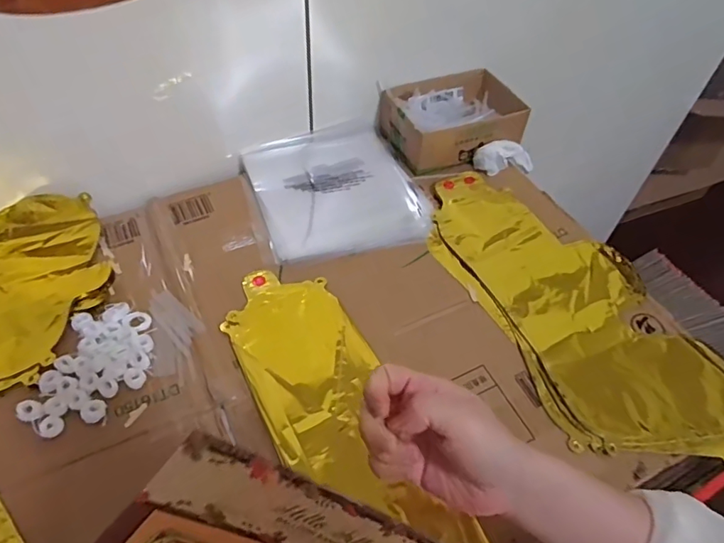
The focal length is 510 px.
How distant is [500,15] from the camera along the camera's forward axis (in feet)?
4.363

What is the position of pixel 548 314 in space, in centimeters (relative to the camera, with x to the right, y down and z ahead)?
(21.6, 5.0, 59.8)

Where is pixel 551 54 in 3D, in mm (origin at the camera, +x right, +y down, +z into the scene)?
(489, -560, 1330)

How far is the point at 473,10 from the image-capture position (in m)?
1.357

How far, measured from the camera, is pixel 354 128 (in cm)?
78.0

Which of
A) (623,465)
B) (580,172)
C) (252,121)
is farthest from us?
(580,172)

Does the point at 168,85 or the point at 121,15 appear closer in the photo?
the point at 121,15

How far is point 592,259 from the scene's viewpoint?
657 mm

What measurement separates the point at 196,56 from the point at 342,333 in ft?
1.282

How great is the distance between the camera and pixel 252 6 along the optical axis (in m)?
0.638

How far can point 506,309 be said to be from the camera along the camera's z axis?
61.0 centimetres

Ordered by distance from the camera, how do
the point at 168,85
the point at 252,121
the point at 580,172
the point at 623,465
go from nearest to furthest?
the point at 623,465 < the point at 168,85 < the point at 252,121 < the point at 580,172

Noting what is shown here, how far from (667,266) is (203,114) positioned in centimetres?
89.5

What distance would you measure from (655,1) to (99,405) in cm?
126.4

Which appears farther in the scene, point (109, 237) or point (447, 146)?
point (447, 146)

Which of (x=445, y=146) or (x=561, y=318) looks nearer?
(x=561, y=318)

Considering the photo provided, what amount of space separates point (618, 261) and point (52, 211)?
0.723m

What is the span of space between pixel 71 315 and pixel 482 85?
26.51 inches

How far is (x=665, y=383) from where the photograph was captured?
57.3 centimetres

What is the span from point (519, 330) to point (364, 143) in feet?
1.165

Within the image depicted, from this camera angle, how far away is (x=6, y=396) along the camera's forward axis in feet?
1.658

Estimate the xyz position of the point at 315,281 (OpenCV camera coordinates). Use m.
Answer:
(-0.057, 0.012, 0.619)

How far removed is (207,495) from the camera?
0.264 meters
